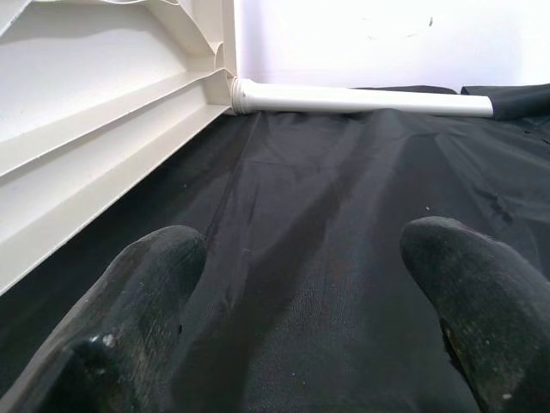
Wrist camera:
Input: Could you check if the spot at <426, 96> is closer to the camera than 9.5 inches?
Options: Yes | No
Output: No
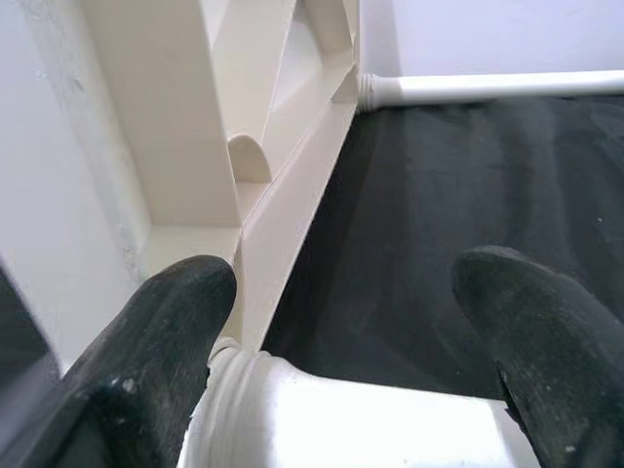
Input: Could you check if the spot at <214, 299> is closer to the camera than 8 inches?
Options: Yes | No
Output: Yes
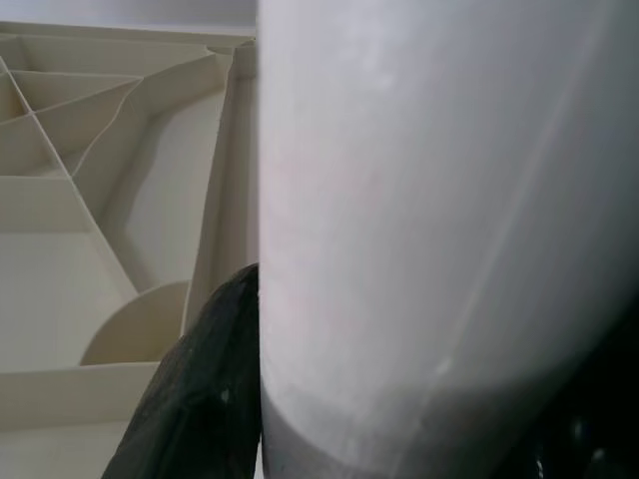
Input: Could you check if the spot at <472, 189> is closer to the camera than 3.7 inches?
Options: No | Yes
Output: Yes
